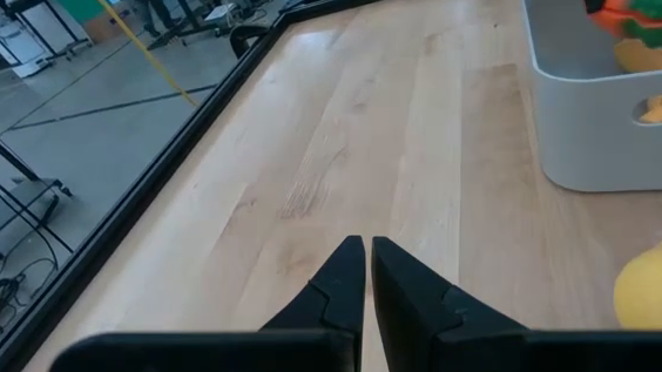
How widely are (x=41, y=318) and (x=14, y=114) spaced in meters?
4.59

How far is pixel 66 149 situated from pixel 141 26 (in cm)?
217.1

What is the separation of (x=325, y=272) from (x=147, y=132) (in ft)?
9.32

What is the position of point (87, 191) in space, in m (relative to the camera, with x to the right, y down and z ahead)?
(-1.441, 0.035, 2.250)

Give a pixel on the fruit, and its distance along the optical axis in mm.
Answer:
(661, 286), 143 mm

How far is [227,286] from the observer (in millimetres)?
269

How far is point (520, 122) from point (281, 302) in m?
0.22

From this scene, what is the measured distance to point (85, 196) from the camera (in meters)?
2.21

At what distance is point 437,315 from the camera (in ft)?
0.20

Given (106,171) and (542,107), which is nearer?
(542,107)

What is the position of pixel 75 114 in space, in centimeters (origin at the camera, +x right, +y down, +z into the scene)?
(-232.8, -65.2, 347.4)

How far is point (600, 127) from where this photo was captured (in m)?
0.19

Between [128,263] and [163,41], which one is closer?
[128,263]

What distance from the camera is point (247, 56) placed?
1.884 ft

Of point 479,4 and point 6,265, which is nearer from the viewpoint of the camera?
point 479,4

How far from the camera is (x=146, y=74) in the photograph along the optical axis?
3621mm

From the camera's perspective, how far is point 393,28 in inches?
19.88

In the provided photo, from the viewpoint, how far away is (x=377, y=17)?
55.5 centimetres
